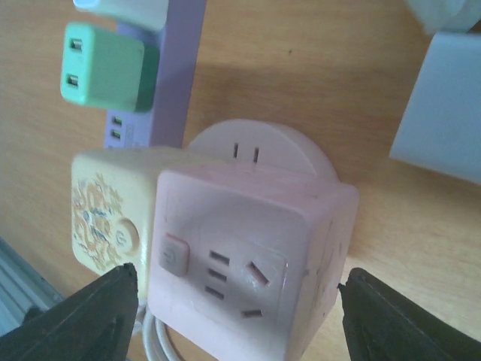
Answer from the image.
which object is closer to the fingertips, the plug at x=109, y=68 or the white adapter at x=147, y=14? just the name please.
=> plug
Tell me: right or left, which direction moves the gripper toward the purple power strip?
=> left
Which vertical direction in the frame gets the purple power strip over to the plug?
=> up
